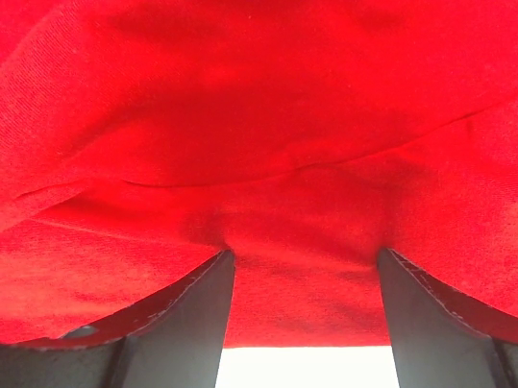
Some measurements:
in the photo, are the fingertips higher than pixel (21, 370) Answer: yes
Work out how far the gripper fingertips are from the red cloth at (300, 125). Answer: 5.2 centimetres
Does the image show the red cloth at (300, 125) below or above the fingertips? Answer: above
